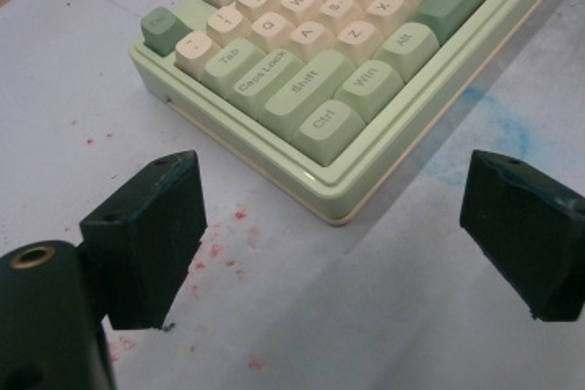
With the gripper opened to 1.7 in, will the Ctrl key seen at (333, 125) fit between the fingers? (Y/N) Y
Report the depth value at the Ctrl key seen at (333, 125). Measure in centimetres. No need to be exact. approx. 12 cm
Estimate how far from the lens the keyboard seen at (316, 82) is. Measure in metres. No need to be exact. approx. 0.13 m
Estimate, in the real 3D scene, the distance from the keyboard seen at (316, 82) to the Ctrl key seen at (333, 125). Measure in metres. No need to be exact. approx. 0.02 m
